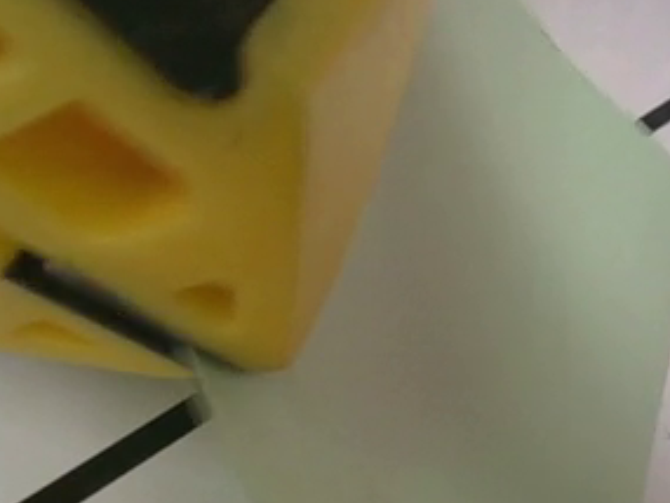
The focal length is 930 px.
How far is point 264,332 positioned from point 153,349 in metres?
0.012

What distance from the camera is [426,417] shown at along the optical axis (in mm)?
128

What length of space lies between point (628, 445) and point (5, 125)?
0.117 m

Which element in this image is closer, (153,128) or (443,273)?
(153,128)

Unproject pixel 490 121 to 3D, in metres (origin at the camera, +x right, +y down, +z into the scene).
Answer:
(0.027, -0.022, 0.164)

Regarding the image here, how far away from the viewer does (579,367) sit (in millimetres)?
143

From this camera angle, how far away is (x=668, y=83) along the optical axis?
7.58 inches

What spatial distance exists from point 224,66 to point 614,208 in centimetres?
13.7

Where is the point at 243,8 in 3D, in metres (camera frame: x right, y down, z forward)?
(-0.004, -0.009, 0.038)

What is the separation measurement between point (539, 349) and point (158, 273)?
0.311 feet

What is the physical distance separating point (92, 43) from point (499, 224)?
119 mm

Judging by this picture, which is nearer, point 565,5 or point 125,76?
point 125,76

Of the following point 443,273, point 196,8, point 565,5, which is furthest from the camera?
point 565,5

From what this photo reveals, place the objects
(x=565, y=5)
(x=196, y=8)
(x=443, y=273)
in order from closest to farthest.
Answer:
(x=196, y=8) → (x=443, y=273) → (x=565, y=5)

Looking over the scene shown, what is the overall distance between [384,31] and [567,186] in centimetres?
11.9

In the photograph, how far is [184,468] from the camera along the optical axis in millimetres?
114

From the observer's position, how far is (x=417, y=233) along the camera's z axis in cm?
14.5

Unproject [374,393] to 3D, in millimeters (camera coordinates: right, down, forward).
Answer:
(6, 20, 127)

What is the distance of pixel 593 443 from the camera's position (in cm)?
13.7

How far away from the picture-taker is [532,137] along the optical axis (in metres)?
0.165

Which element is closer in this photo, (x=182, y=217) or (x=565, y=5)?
(x=182, y=217)

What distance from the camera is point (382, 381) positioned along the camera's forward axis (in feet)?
0.422

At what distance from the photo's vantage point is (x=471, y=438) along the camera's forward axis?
129 millimetres
